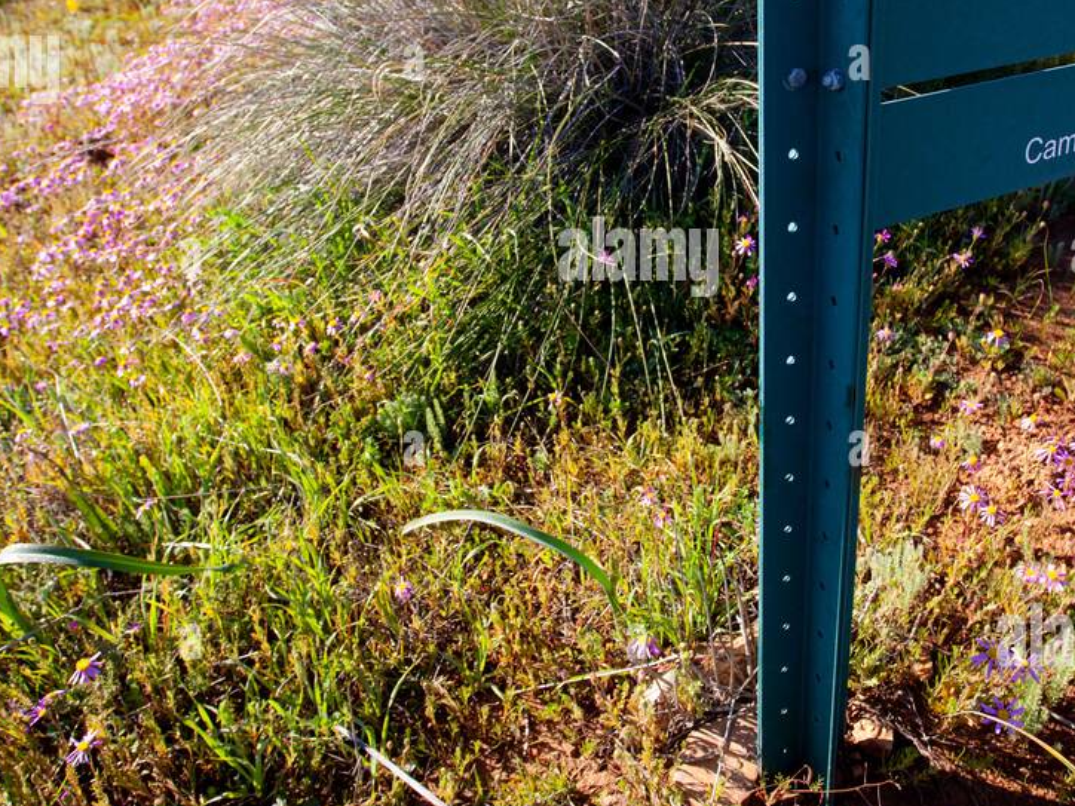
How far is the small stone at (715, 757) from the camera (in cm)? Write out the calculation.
Edges: (740, 711), (740, 805)
Physical size ≈ 19.0 cm
Apparent size = 805 − 711 = 94 px
Focal length ≈ 950 px
Distance = focal length × physical size / apparent size = 950 × 19.0 / 94 = 192.0 cm
